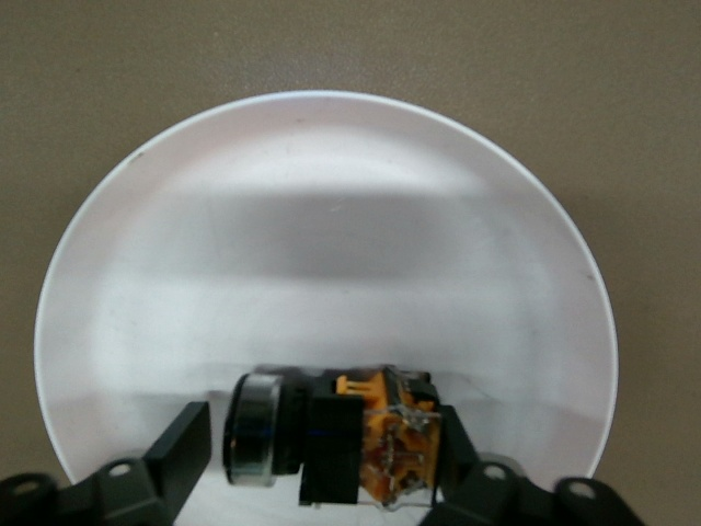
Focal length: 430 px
distance camera to the surface at x=299, y=161 (mm): 133
the orange switch at x=334, y=444 z distance from camera (mm): 129
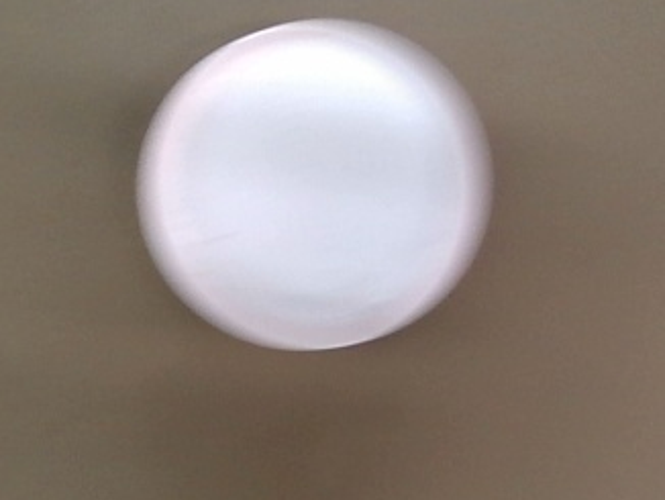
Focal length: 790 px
distance camera to the pink plate at x=315, y=182 (mm): 461
the surface at x=663, y=488 z distance from camera (mm): 526
